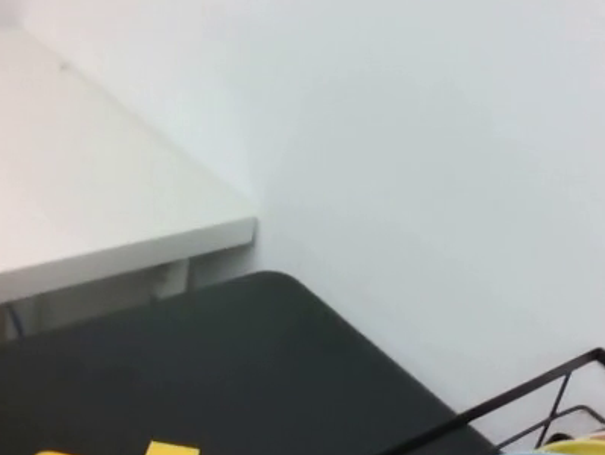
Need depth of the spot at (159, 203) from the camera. 38.8 in
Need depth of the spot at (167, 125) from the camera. 43.9 in
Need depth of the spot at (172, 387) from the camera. 28.9 in
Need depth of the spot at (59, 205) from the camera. 37.5 in
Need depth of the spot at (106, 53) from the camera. 46.7 in
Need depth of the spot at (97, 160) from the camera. 41.0 in
